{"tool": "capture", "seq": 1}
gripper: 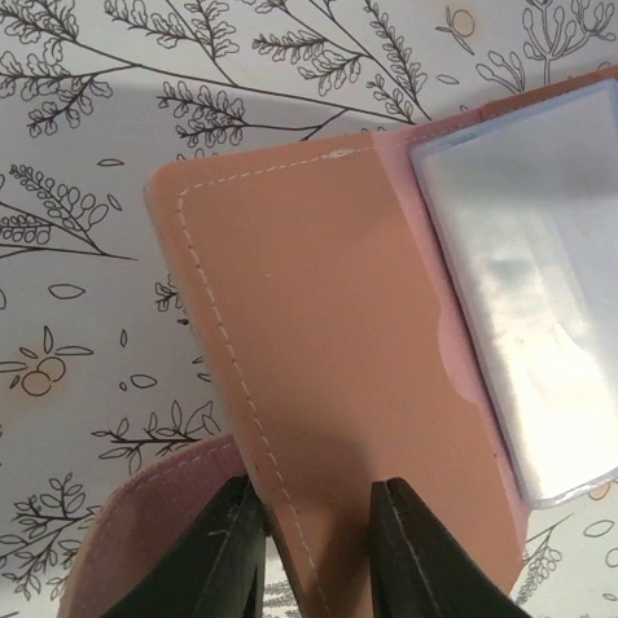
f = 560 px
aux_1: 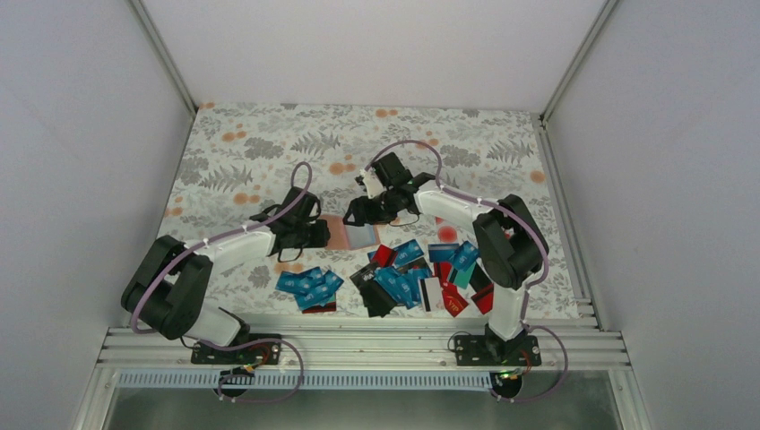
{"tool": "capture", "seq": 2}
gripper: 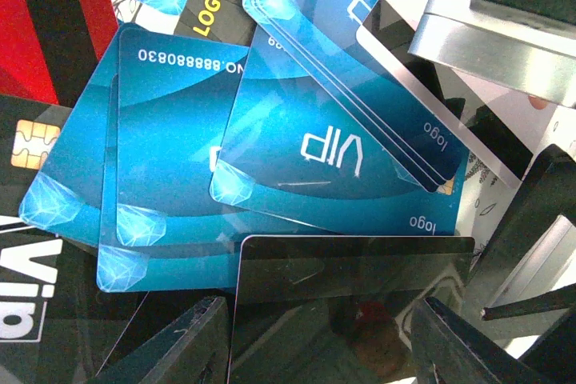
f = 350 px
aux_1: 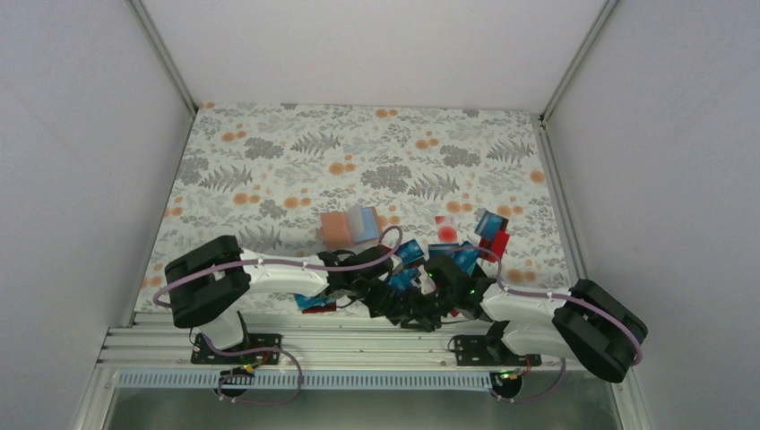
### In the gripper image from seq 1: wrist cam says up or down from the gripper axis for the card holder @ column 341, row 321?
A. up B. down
A

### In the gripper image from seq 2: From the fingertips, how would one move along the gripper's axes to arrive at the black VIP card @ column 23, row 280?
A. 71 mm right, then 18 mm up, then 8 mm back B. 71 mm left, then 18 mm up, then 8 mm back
B

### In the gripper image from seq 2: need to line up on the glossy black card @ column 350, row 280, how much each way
9 mm right, then 2 mm up.

